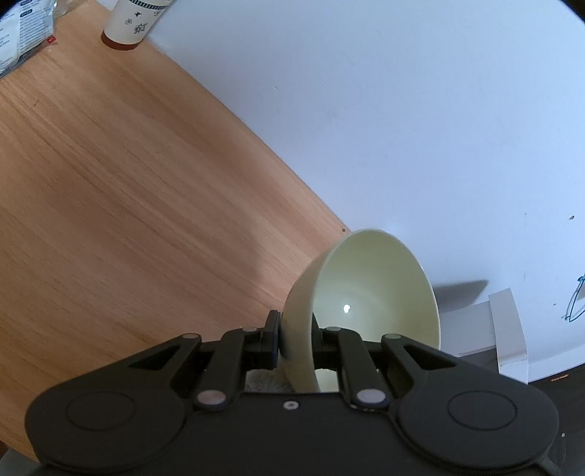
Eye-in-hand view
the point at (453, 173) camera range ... 0.397m
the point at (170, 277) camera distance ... 0.239m
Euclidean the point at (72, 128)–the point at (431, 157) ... 0.480m
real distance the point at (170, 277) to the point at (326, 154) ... 0.305m
